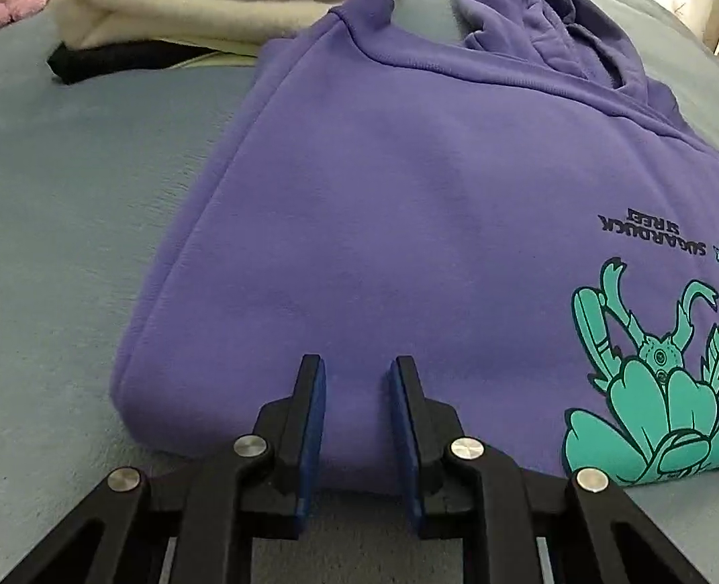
<question>In the actual world, the spot at (425,478) is how far from the spot at (184,64) in m? A rough figure will do.</question>
<answer>0.30 m.</answer>
<question>Depth to the spot at (574,6), please. (Unit: m) A rough figure will do.</question>
<answer>0.35 m.</answer>
<question>Depth of the spot at (609,227) from the viewer in m? A rough figure will do.</question>
<answer>0.15 m.</answer>
<question>What is the depth value of the spot at (425,478) in m? A rough figure will do.</question>
<answer>0.07 m.</answer>
<question>Depth ordering question: the spot at (7,219) in front of the spot at (419,368) relative to the camera?</question>
<answer>No.</answer>
<question>Find the depth of the spot at (511,48). (Unit: m) A rough figure will do.</question>
<answer>0.26 m.</answer>
<question>Distance between the spot at (7,219) and the spot at (511,48) please
(Unit: m) A rough figure will do.</question>
<answer>0.35 m.</answer>
<question>the depth at the spot at (184,64) in m? A rough figure will do.</question>
<answer>0.25 m.</answer>
